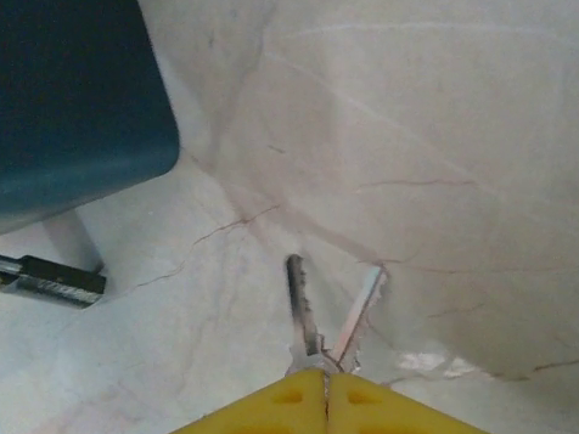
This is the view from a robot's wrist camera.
Estimate depth: the padlock at (x=39, y=275). Answer: 16.6 centimeters.
Which sits closer to the camera, the point at (x=273, y=208) or the point at (x=139, y=270), in this frame? Answer: The point at (x=273, y=208).
How far does the camera sit from the point at (x=392, y=234)? Answer: 9.8 centimeters.
Check whether the distance from the camera to the point at (x=437, y=297) exceeds 5.3 centimeters. True or false? Answer: True.
